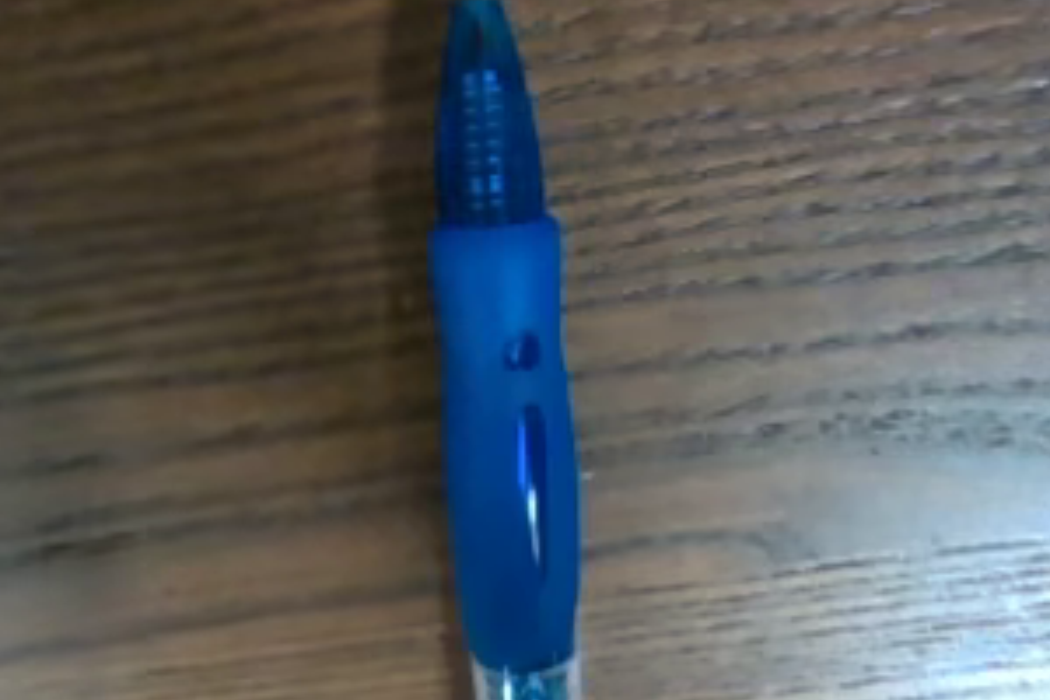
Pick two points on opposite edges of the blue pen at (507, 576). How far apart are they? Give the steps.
Real size ≈ 1.1 cm
Opposite edges: (457, 581), (579, 570)
Apparent size = √((579 - 457)² + (581 - 570)²) = 122 px
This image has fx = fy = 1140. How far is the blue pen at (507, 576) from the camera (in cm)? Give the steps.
Distance from the camera = focal length × real size / apparent size = 1140 × 1.1 / 122 = 10.3 cm
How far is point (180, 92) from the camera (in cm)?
9.7
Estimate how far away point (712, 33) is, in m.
0.094
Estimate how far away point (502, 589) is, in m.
0.105
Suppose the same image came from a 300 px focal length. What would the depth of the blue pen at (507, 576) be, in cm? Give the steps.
Distance from the camera = focal length × real size / apparent size = 300 × 1.1 / 122 = 2.7 cm
